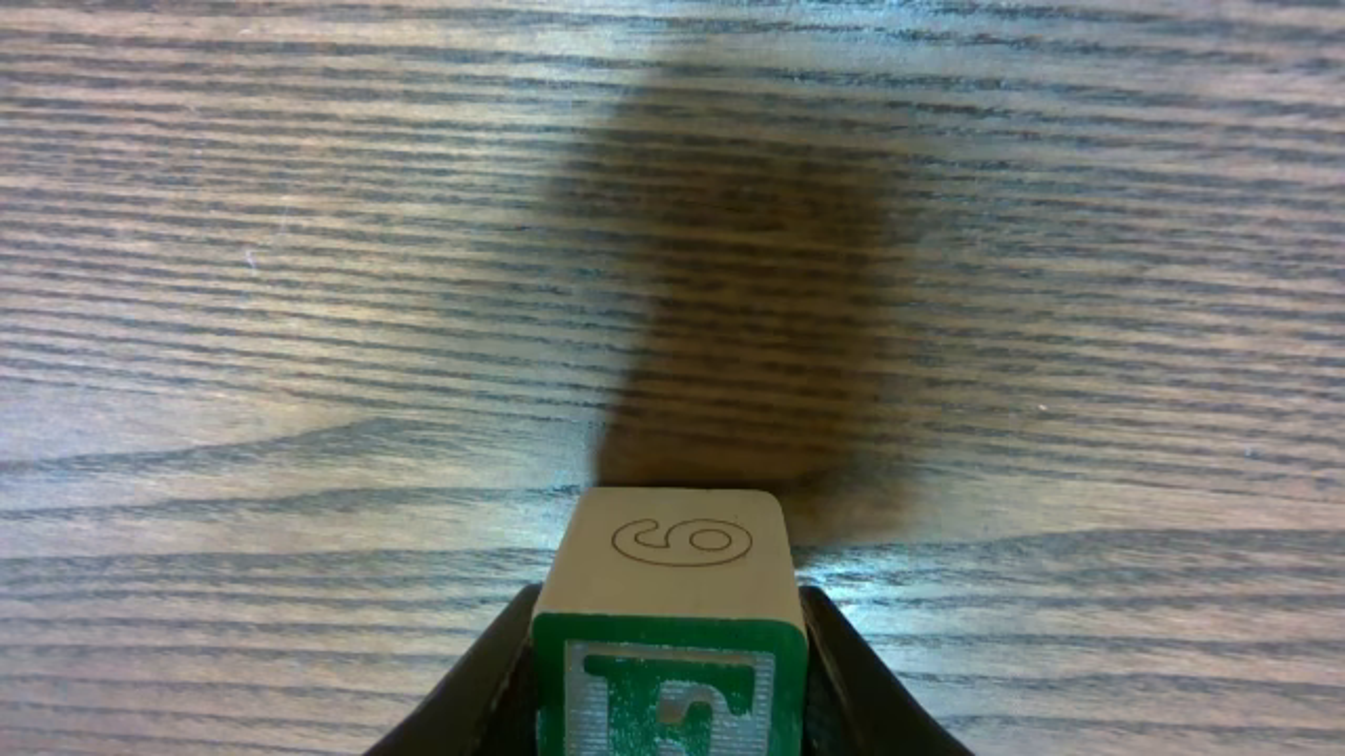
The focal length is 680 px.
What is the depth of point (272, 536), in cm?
12.2
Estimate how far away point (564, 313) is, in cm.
9.9
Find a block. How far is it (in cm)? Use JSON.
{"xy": [669, 639], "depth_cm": 7.4}
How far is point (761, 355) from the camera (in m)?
0.096
